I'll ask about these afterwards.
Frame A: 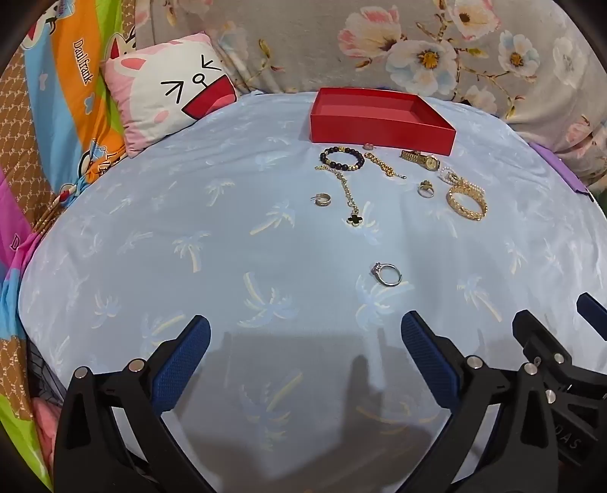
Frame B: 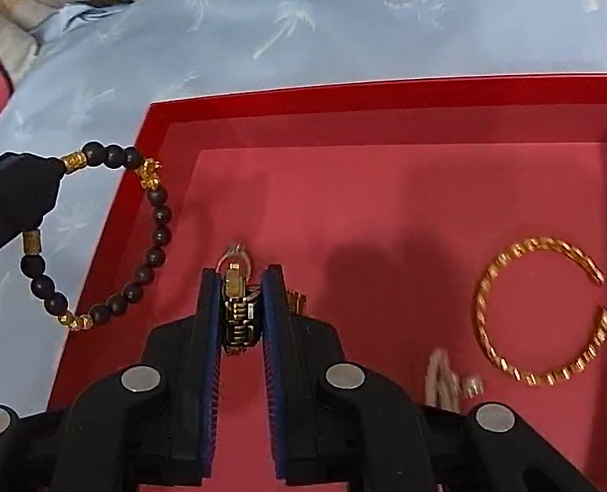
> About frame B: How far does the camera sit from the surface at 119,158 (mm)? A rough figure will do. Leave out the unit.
160
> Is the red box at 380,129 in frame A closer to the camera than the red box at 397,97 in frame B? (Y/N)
N.
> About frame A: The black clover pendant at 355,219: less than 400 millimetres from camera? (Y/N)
Y.
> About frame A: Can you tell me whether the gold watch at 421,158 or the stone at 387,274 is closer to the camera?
stone
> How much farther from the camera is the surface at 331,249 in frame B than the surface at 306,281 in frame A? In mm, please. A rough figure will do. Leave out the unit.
50
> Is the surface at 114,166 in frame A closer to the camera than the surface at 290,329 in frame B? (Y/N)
N.
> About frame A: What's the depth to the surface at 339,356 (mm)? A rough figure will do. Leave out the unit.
138
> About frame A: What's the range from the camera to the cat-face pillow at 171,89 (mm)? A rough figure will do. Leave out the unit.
414
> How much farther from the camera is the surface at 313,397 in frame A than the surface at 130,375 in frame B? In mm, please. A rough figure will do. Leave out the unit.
41
